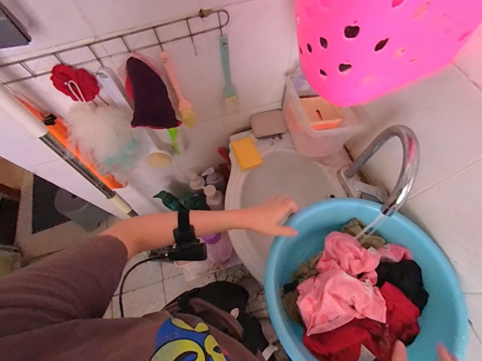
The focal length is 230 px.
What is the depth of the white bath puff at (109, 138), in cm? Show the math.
Opposite edges: (74, 105), (136, 166)
Physical size: about 22.6 cm
Apparent size = sqrt((136 - 74)^2 + (166 - 105)^2) = 87 px
Distance from the camera = focal length * physical size / apparent size = 230 * 22.6 / 87 = 59.7 cm
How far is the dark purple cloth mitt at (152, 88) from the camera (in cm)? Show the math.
Opposite edges: (141, 59), (153, 129)
Physical size: about 16.1 cm
Apparent size = sqrt((153 - 141)^2 + (129 - 59)^2) = 71 px
Distance from the camera = focal length * physical size / apparent size = 230 * 16.1 / 71 = 52.2 cm
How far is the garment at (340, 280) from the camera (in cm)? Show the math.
Opposite edges: (332, 231), (332, 329)
Physical size: about 20.4 cm
Apparent size = 329 - 231 = 98 px
Distance from the camera = focal length * physical size / apparent size = 230 * 20.4 / 98 = 47.9 cm
